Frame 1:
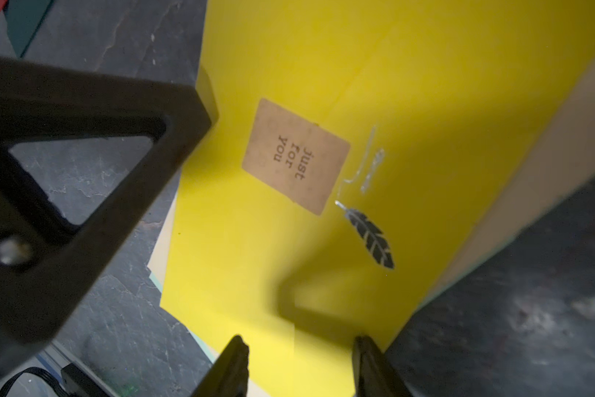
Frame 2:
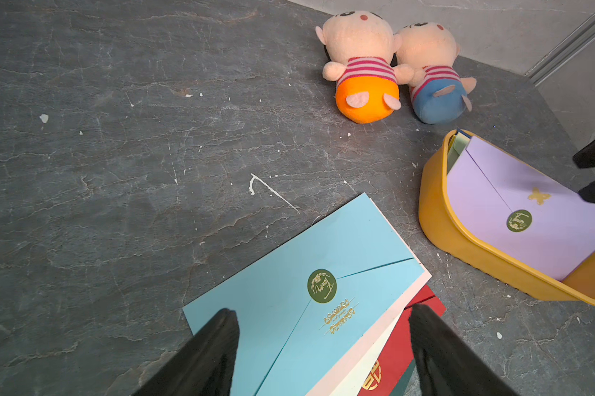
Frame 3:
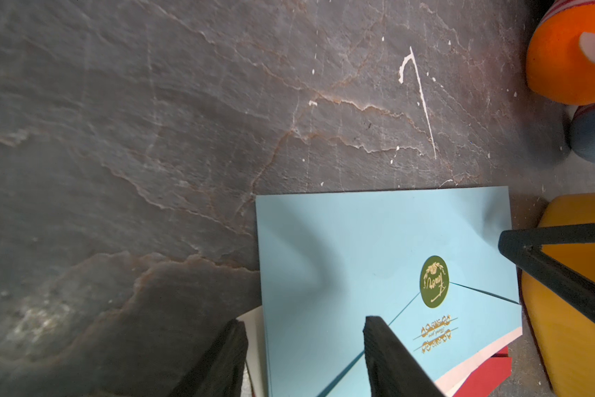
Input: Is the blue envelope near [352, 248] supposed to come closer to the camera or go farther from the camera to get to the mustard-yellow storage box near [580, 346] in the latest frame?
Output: Farther.
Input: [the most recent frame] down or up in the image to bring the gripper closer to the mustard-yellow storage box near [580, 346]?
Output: Down.
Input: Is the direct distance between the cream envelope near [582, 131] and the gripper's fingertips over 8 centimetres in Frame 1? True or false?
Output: True.
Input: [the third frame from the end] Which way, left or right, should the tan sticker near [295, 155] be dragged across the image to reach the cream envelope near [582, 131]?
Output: Right.
